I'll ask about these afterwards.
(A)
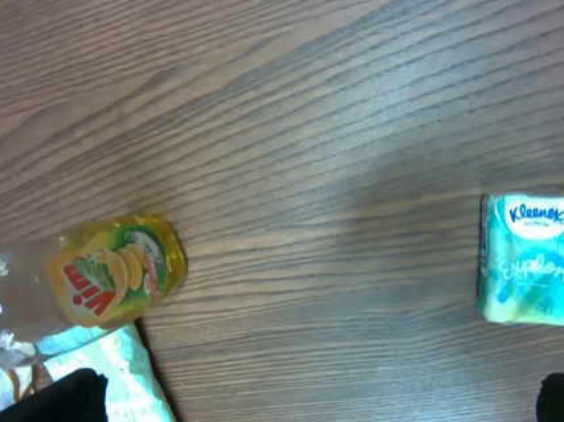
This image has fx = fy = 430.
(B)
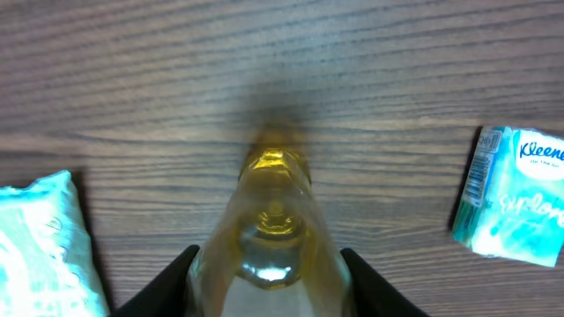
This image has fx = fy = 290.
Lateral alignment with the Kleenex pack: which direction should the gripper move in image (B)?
right

